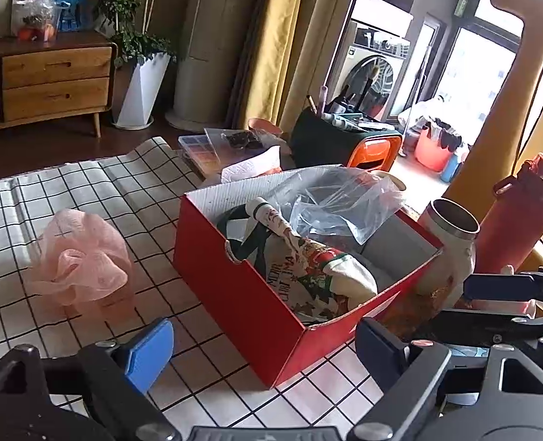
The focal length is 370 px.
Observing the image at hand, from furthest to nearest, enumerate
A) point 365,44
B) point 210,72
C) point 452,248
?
point 365,44, point 210,72, point 452,248

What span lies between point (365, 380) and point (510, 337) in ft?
0.861

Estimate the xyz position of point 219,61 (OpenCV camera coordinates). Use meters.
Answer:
(-0.246, -0.758, 1.646)

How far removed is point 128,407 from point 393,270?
1.626ft

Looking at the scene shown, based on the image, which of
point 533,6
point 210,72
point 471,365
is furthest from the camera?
point 210,72

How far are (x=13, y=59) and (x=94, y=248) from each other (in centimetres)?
130.1

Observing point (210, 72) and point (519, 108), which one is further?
point (210, 72)

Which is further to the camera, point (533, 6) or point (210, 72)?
point (210, 72)

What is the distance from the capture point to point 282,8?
1.444 meters

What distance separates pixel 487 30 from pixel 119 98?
8.308 ft

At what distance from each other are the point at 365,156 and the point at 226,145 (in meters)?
0.245

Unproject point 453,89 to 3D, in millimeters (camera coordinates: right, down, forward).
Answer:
(1455, -1057, 2592)

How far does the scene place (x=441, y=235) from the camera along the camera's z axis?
17.92 inches

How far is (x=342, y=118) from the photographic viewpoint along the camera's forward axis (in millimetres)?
629

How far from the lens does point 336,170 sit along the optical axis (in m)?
0.548

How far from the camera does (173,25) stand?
1.618 metres

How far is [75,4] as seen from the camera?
52.84 inches

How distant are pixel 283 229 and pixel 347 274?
84 mm

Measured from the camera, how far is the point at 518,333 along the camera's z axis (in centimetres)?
14.1

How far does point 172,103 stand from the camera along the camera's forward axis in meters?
1.859

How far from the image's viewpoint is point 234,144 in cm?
64.0

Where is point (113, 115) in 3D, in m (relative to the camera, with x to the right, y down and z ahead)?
(-0.762, -0.517, 1.644)

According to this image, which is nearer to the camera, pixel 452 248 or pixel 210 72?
pixel 452 248
